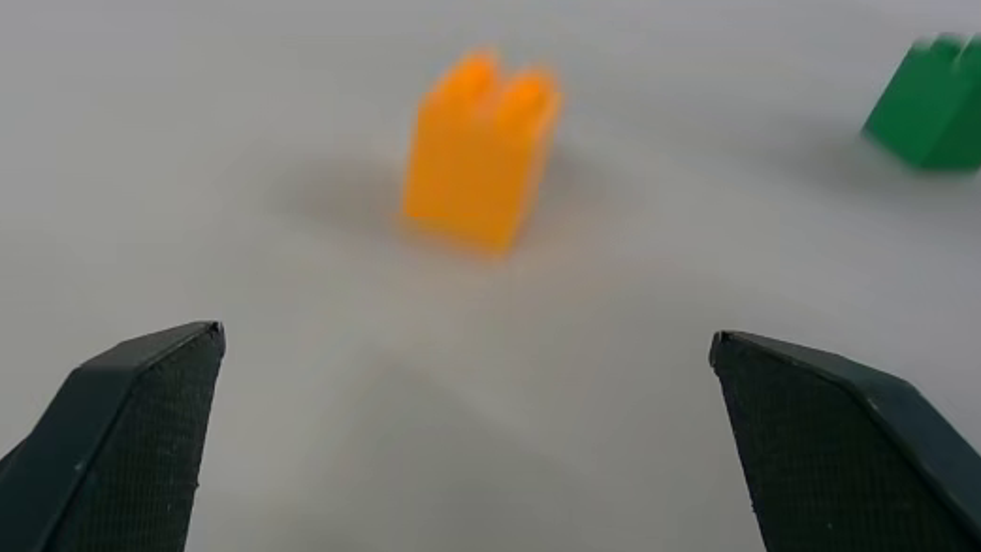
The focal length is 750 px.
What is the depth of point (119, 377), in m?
0.074
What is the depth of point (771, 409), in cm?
8.9
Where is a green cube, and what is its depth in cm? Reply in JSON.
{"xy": [948, 106], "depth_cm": 25.2}
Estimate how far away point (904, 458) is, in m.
0.066
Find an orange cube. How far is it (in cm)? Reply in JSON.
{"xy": [482, 132], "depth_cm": 18.1}
